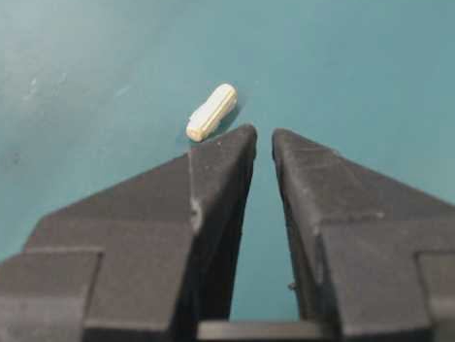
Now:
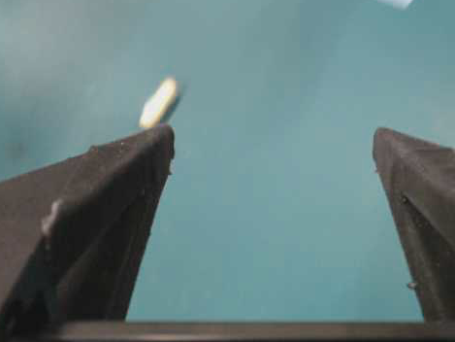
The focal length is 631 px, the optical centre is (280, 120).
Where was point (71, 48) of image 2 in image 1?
[101, 43]
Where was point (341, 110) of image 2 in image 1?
[450, 133]
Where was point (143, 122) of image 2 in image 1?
[191, 131]
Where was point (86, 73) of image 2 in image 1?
[119, 72]
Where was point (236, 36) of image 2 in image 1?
[309, 41]
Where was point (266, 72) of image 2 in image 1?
[350, 84]
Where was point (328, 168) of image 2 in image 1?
hidden
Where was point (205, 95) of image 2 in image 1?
[272, 107]
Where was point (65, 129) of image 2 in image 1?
[85, 138]
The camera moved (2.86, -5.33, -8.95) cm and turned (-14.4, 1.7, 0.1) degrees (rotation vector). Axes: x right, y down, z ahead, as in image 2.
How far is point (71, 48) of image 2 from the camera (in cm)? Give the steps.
Same point in image 1: (101, 43)
Lens distortion: small
With the camera's turn undone = (101, 43) rotated by (14.4, -1.7, -0.1) degrees = (68, -128)
Shift in y = -128 - 48 = -176 px
Pixels from centre = -128 - 120 = -248 px
Depth = (focal length * move down - pixels from centre * move ahead) / shift = (631 * (-5.33) - (-248) * (-8.95)) / (-176) = (-3363.23 - 2219.6) / (-176) = -5582.83 / (-176) = 31.7 cm
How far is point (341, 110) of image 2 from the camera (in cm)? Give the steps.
Same point in image 1: (450, 133)
Lens distortion: small
With the camera's turn undone = (450, 133) rotated by (14.4, -1.7, -0.1) degrees = (434, -28)
Shift in y = -28 - 110 = -138 px
Pixels from centre = -28 - 120 = -148 px
Depth = (focal length * move down - pixels from centre * move ahead) / shift = (631 * (-5.33) - (-148) * (-8.95)) / (-138) = (-3363.23 - 1324.6) / (-138) = -4687.83 / (-138) = 34.0 cm
